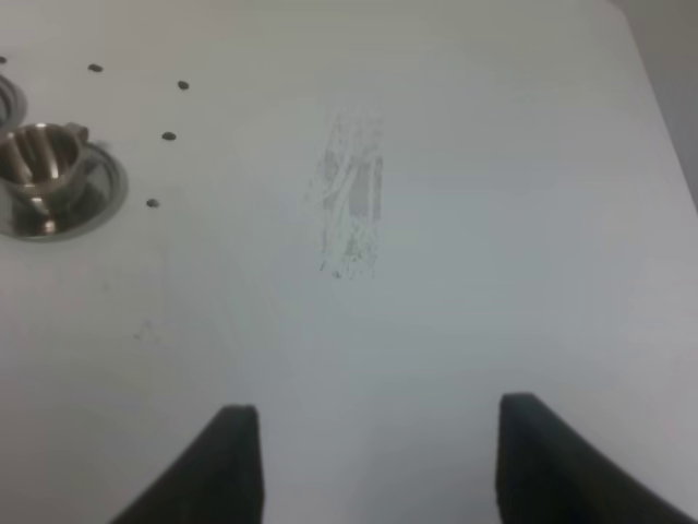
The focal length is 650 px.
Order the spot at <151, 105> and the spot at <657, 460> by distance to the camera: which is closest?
spot at <657, 460>

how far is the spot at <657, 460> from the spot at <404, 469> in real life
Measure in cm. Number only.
13.4

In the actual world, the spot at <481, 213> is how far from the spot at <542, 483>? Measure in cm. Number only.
36.7

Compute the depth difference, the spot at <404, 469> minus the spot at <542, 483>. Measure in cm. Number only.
24.1

